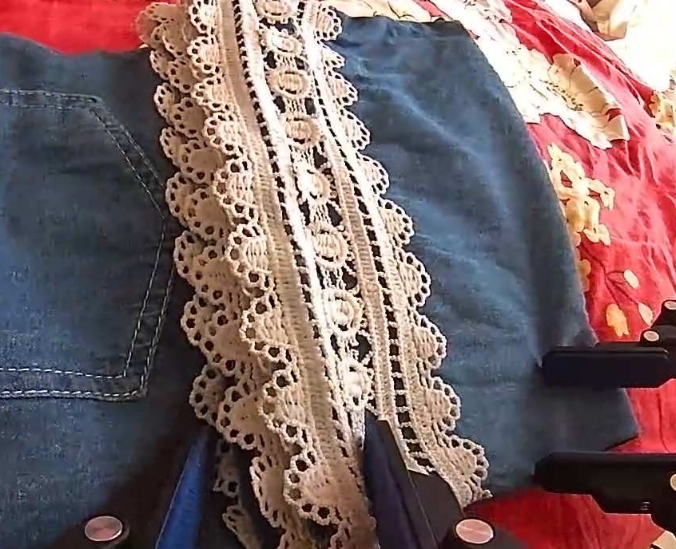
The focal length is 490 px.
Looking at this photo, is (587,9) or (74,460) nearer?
(74,460)

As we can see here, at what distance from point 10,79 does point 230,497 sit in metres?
0.141

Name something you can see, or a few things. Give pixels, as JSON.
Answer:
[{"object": "white lace hem", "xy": [302, 258]}]

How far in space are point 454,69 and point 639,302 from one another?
6.07 inches

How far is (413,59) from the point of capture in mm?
219

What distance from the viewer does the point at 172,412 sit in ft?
0.352

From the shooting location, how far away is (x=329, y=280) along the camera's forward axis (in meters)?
0.131

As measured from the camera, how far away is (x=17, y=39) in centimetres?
12.9

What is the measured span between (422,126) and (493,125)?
1.84 inches

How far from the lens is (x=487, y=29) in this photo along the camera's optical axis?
38.7 cm

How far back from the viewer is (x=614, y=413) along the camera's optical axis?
17.1 centimetres

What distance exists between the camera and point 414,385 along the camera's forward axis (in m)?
0.134

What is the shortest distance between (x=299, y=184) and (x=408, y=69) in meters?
0.113

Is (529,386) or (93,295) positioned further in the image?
(529,386)

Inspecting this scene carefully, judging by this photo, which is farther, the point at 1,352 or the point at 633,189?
the point at 633,189

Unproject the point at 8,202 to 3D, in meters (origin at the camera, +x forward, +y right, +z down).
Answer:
(0.111, -0.088, -0.022)

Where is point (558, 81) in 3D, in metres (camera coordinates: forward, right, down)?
(0.387, 0.200, -0.175)

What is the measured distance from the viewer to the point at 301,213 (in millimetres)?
134
